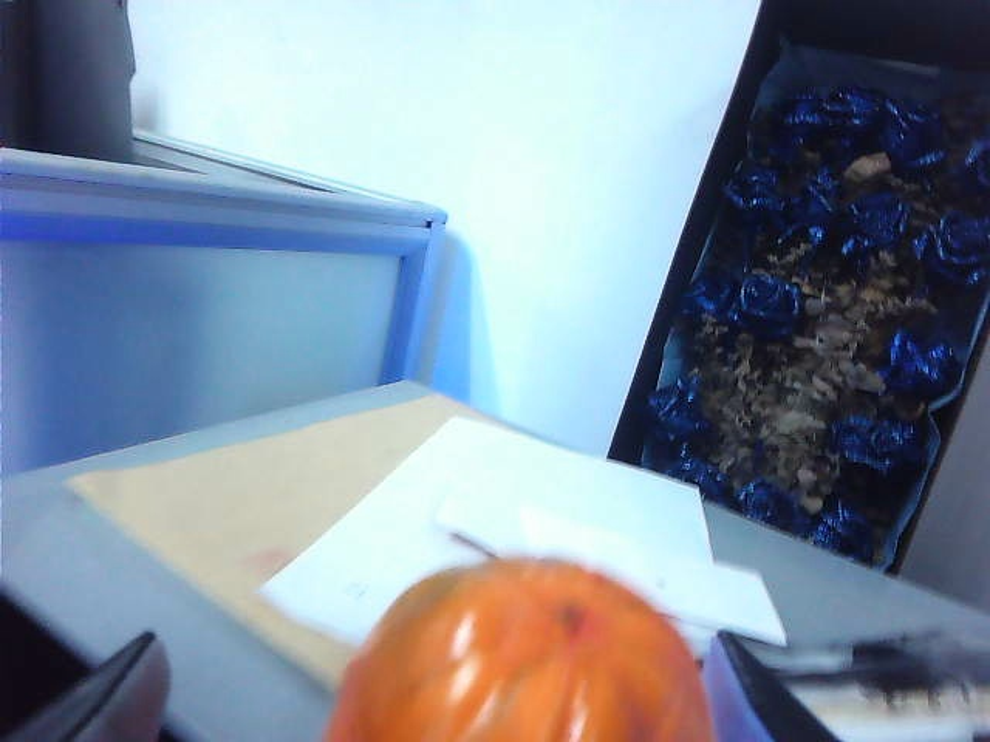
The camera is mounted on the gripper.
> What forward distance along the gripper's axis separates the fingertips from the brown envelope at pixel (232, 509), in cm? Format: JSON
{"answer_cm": 14.1}
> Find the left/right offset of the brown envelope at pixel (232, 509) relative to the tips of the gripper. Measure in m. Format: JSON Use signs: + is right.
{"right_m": -0.099}
